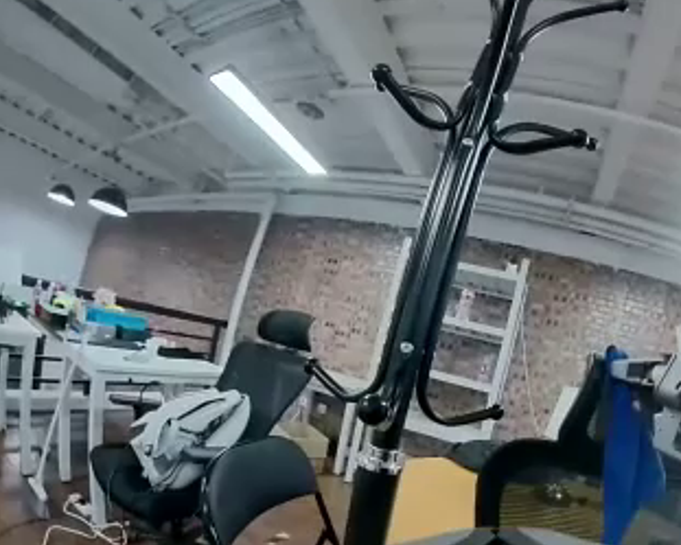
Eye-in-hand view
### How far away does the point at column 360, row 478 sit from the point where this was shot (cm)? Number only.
30.5

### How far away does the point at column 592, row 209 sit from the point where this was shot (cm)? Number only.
207.3

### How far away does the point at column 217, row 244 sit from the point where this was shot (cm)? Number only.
461.5

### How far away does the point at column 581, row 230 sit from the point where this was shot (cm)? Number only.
246.2

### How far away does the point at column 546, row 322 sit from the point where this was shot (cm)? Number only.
240.8

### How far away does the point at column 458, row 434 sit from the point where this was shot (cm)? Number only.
203.8

